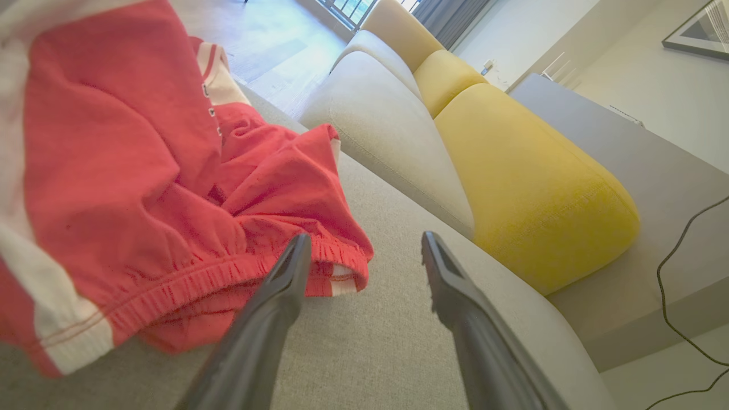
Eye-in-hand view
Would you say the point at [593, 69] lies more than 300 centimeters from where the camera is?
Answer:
no
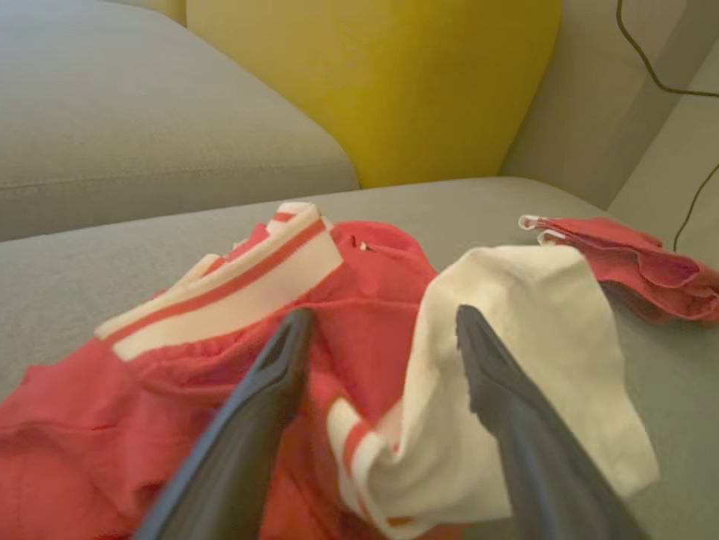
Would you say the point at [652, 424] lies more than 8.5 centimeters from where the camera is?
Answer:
yes
